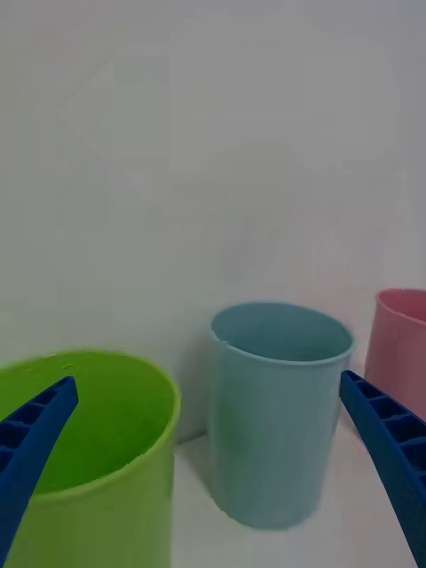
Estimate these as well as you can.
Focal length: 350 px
The range from the camera to the point at [201, 75] is 39.3 cm.
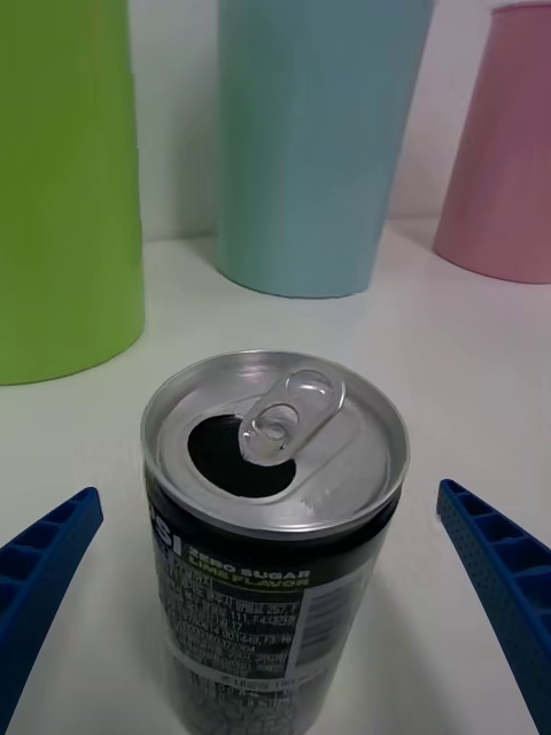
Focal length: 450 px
The range from the camera to the point at [382, 332] is 34.3 cm.
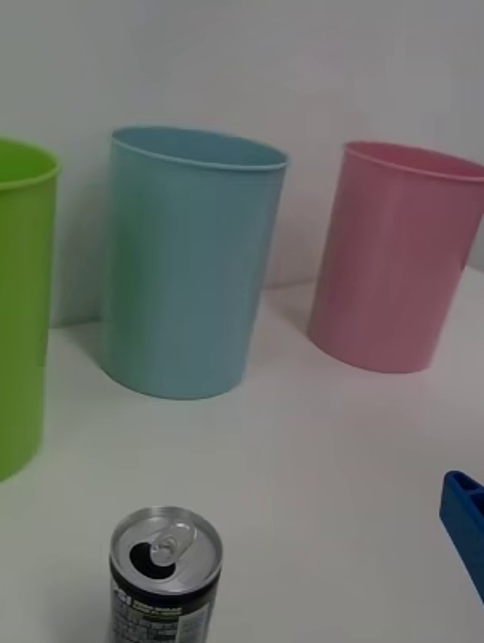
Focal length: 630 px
The range from the camera to the point at [336, 362] is 70.3 cm.
